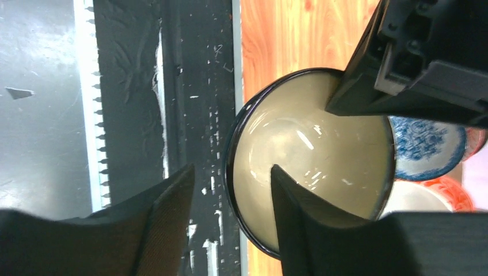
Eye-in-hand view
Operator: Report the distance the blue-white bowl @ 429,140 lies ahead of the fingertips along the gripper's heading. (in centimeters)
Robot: 15.1 cm forward.
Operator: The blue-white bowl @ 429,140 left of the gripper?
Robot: no
